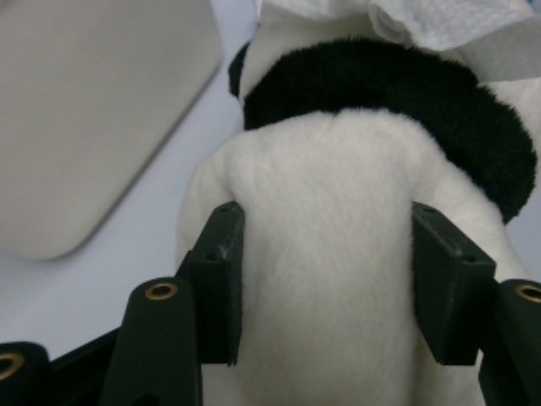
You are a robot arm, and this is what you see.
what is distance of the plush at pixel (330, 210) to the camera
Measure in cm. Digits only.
9.1
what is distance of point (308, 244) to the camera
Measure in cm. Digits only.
8.8
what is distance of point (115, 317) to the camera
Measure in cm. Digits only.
24.2
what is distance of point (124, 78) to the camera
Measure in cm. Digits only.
25.0
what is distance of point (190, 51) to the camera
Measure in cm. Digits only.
30.0
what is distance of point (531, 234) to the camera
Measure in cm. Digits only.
21.7
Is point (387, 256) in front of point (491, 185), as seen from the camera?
Yes.
